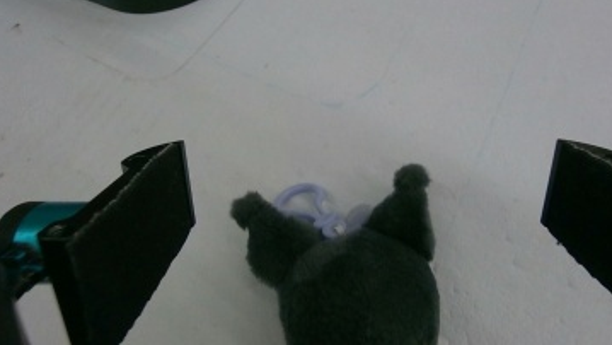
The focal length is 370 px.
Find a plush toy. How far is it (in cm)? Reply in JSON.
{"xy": [353, 280], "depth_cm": 13.3}
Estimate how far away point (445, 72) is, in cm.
23.1
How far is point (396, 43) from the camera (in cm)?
24.7
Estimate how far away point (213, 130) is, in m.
0.231
